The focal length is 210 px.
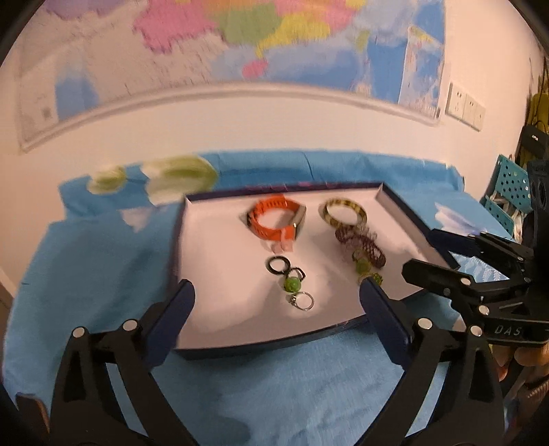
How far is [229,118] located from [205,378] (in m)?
0.32

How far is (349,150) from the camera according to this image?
0.36 metres

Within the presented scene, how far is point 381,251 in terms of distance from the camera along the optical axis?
0.697 ft

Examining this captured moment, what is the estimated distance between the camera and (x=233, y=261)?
0.21 m

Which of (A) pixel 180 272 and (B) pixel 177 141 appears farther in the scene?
(B) pixel 177 141

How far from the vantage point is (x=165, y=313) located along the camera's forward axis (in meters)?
0.08

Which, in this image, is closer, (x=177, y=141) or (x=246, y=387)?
(x=246, y=387)

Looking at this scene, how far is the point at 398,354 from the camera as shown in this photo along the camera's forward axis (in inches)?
2.44

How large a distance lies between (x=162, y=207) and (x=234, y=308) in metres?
0.18

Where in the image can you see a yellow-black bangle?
(345, 211)

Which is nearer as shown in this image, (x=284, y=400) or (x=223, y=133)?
(x=284, y=400)

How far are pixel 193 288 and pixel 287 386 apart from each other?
0.10 metres

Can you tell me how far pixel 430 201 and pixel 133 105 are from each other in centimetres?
54.8

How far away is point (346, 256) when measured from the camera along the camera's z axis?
0.22m

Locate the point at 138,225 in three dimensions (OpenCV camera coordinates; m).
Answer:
(-0.180, 0.006, 0.233)

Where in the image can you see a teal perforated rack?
(508,192)

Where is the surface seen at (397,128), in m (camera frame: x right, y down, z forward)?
(0.249, -0.190, 0.351)

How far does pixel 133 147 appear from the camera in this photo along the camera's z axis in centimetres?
26.7

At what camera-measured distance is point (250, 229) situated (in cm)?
24.2

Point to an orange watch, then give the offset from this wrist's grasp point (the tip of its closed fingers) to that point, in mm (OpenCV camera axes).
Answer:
(275, 220), offset (-1, -36, 128)

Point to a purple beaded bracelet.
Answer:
(364, 245)
